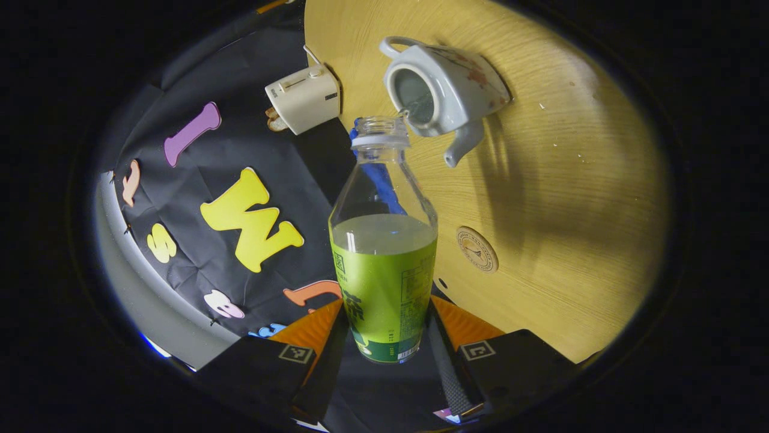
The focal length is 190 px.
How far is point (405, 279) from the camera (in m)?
0.087
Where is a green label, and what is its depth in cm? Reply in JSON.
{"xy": [386, 280], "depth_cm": 8.5}
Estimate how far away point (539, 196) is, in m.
0.125
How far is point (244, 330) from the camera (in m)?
0.654
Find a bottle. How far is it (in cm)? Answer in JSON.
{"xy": [382, 220], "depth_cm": 8.4}
